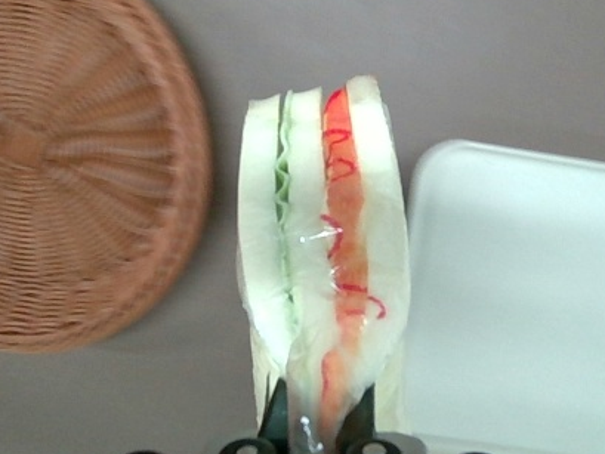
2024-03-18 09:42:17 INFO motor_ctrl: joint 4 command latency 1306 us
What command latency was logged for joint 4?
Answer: 1306 us
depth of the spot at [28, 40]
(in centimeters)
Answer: 43.3 centimetres
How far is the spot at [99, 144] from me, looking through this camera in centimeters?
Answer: 44.2 centimetres
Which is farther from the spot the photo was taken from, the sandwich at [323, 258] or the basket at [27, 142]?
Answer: the basket
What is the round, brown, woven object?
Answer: It is a wicker basket.
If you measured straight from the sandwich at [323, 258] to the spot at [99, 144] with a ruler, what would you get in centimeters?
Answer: 33.0 centimetres
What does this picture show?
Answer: A gripper holds a wrapped sandwich above a grey surface, with a round wicker basket on the left and a white tray on the right.
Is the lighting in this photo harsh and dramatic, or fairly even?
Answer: Fairly even
